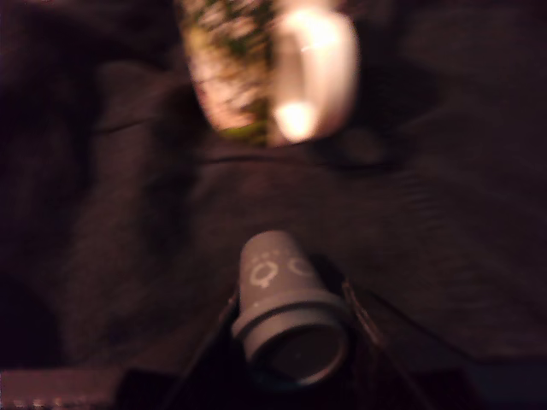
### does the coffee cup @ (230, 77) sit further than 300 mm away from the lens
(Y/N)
N

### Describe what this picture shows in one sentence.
A dim, blurry view of a grey cup lying between dark gripper fingers on a dark fabric surface, with a patterned mug with a white handle beyond it.

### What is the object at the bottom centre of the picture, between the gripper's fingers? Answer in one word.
Cup

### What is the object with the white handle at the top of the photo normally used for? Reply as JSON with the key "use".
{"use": "holding drinks"}

